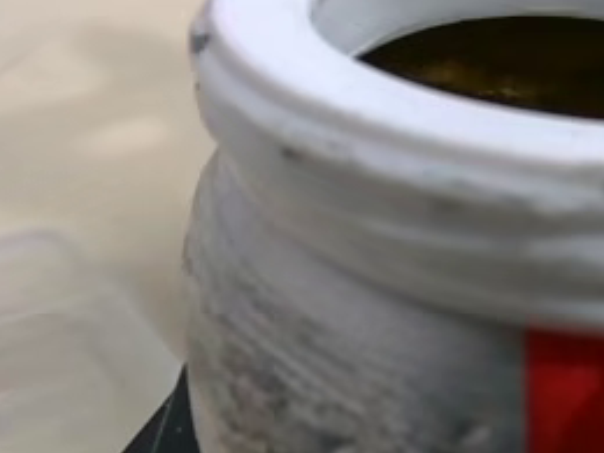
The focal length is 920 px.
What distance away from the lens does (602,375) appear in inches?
2.06

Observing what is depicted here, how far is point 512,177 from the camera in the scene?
0.159 ft

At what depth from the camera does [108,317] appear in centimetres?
29.5

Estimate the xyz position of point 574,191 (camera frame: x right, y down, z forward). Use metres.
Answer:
(0.015, -0.002, 0.048)

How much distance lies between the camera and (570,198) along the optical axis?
0.05 meters

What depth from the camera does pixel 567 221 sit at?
0.05 m

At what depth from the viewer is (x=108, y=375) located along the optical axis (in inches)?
10.88

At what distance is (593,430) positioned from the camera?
5.3cm

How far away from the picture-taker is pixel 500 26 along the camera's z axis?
6.6cm

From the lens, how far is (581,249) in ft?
0.16
